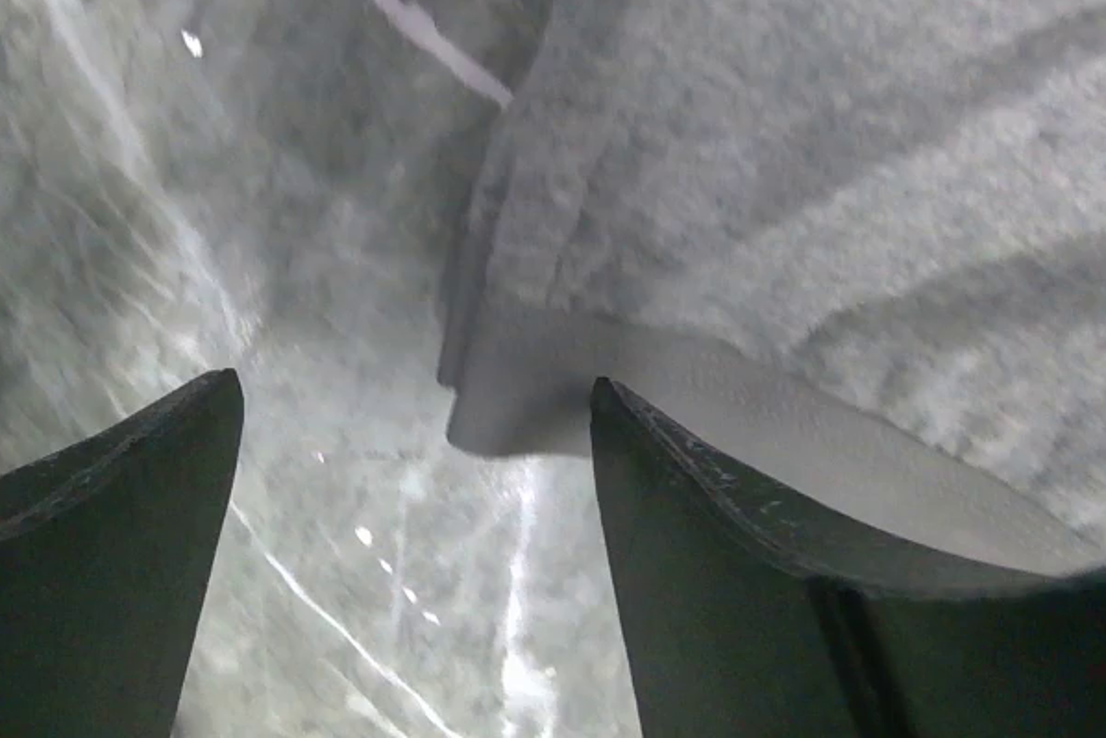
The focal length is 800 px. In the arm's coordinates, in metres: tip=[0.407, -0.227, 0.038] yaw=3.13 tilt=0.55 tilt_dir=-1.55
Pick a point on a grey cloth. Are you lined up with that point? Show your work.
Grey cloth: at (860, 163)
Where the gripper would land: (421, 344)
Offset right in the picture ≈ 0.081 m
Offset up in the picture ≈ 0.042 m
Picture right, in the arm's axes = (cos(yaw), sin(yaw)) = (cos(3.13), sin(3.13)) = (-1.000, 0.012)
Picture up, in the arm's axes = (-sin(yaw), cos(yaw)) = (-0.012, -1.000)
Move = offset right · picture right + offset up · picture up = 0.081 · (-1.000, 0.012) + 0.042 · (-0.012, -1.000) = (-0.082, -0.041) m
New position = tip + move = (0.407, -0.227) + (-0.082, -0.041) = (0.325, -0.268) m
Distance to move = √((-0.082)² + (-0.041)²) = 0.092 m
Lined up (within 0.02 m)? 0.092 ≥ 0.02, so no
